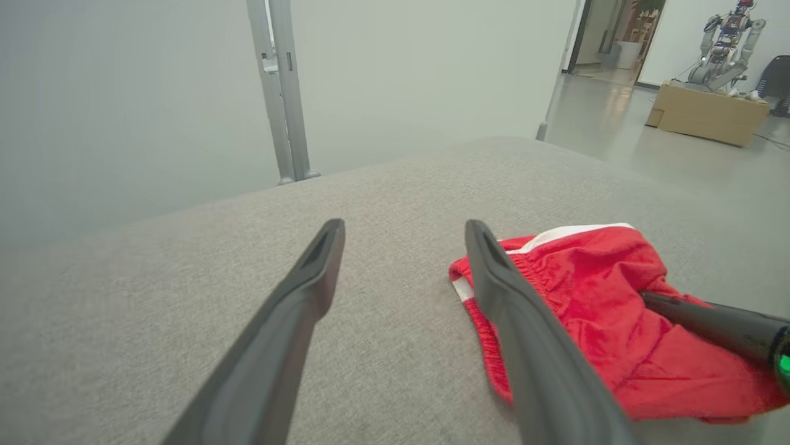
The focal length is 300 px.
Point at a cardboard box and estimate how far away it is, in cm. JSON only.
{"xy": [719, 118], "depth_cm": 185.5}
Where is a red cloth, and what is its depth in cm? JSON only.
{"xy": [673, 376], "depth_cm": 17.2}
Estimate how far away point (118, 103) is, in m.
0.480
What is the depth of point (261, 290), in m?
0.239
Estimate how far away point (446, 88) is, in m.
0.857
